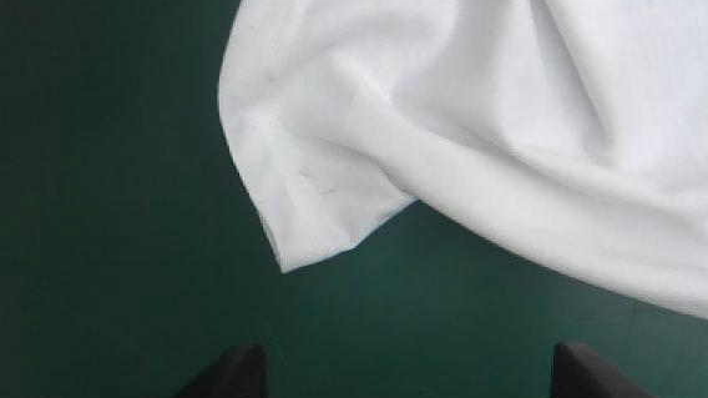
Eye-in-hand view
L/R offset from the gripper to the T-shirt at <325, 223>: Left 2.9 cm.
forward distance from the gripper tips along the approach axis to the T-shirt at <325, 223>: 11.2 cm.
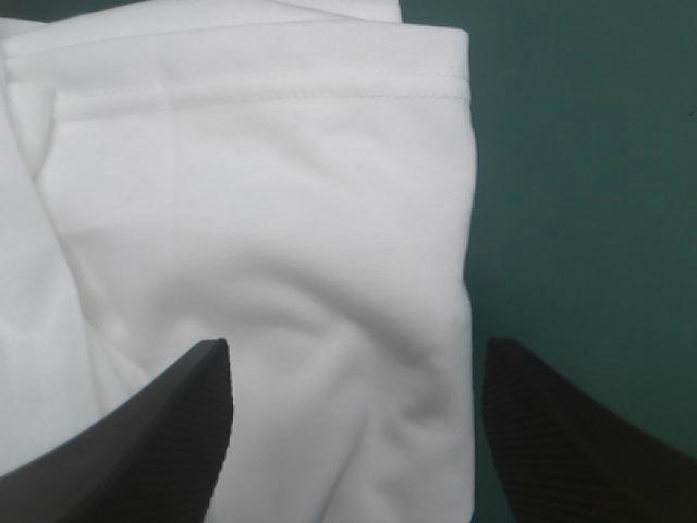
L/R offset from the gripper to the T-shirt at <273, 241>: Left 2.7 cm.
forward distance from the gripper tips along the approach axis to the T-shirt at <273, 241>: 7.0 cm.
